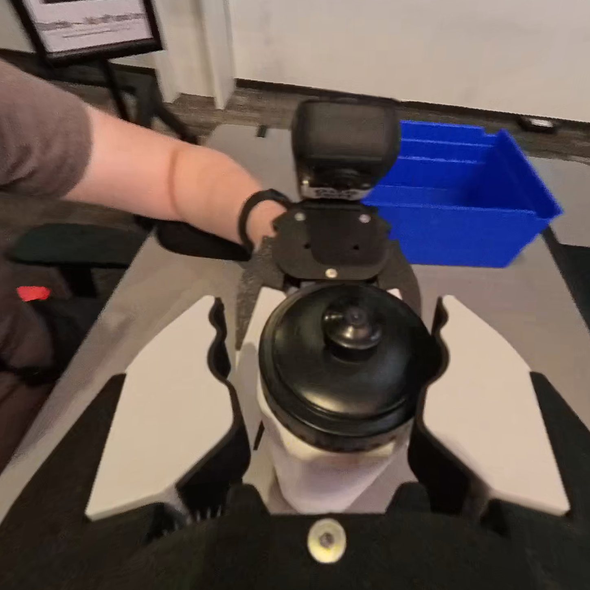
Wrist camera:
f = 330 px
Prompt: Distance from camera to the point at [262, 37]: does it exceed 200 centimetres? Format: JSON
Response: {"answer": true}

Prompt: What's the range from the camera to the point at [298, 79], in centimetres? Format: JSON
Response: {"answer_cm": 259.2}

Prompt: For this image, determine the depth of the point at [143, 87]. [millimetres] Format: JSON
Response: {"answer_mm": 1453}

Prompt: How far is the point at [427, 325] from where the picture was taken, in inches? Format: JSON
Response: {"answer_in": 14.7}

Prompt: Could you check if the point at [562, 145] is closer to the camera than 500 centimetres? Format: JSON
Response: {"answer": true}

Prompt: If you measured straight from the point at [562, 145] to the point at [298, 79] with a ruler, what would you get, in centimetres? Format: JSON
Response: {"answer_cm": 203.6}

